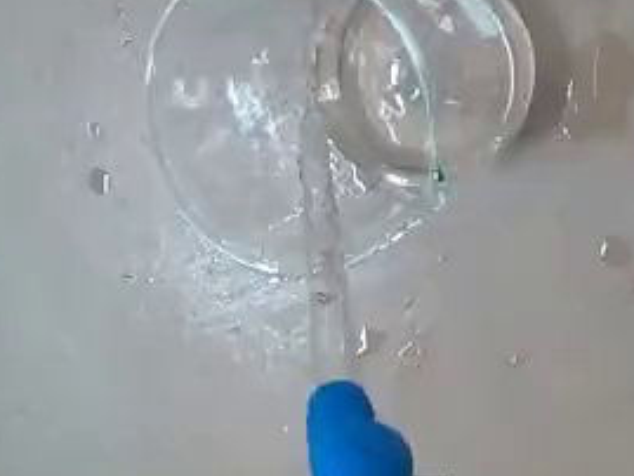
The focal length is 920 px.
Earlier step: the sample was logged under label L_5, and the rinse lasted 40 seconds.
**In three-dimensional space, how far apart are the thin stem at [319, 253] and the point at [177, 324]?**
about 8.8 cm

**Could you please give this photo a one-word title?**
Glassware

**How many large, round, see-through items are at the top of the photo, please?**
Two round items

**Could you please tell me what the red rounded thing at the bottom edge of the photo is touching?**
The rounded thing at the bottom edge is blue, not red, and it meets the end of a clear tube.

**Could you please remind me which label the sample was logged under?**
The sample was logged under label L_5.

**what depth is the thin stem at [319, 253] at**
about 40.2 cm

